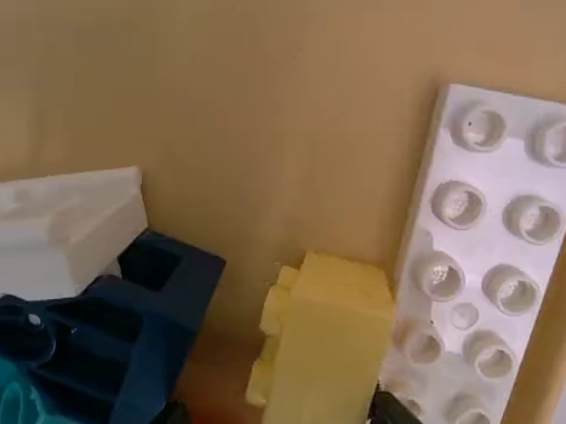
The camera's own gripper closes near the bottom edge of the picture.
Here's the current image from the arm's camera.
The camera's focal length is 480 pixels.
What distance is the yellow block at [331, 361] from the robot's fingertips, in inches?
0.7
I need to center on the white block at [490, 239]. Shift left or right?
right
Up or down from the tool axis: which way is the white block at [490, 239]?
up
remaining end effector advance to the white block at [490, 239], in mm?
24
